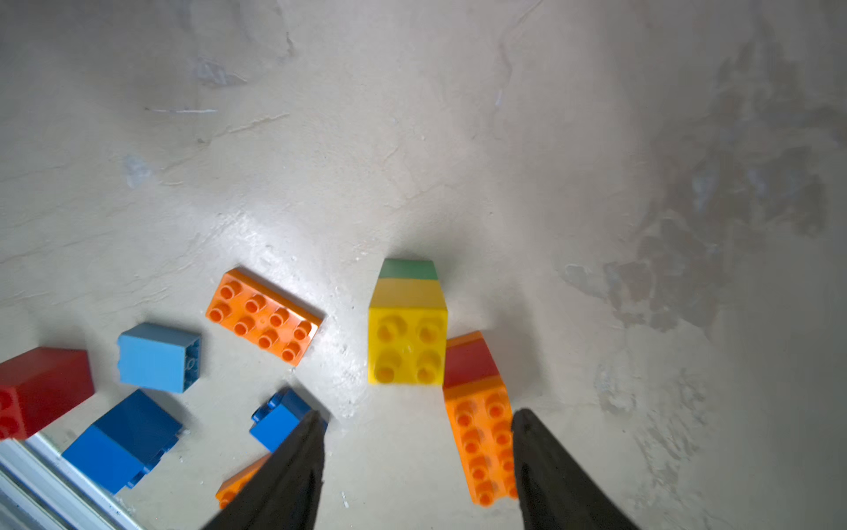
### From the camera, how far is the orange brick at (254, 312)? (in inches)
Roughly 7.2 inches from the viewpoint.

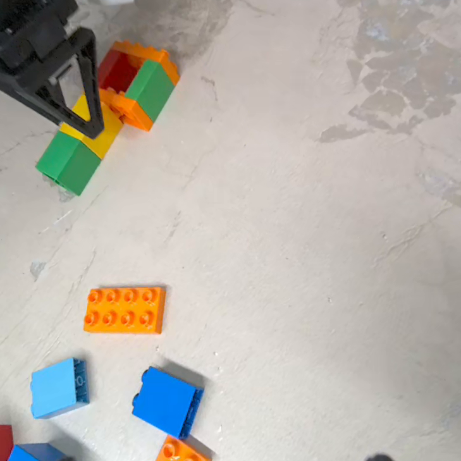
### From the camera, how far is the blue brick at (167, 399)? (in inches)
Roughly 11.3 inches from the viewpoint.

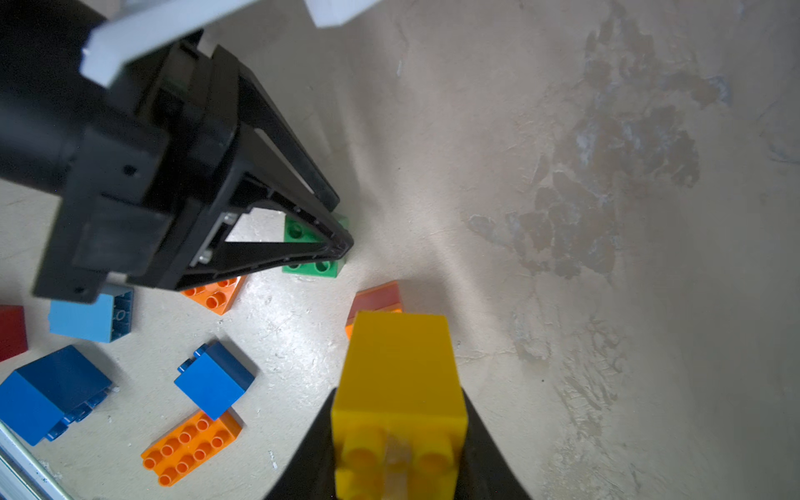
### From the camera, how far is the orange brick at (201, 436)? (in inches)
Roughly 8.1 inches from the viewpoint.

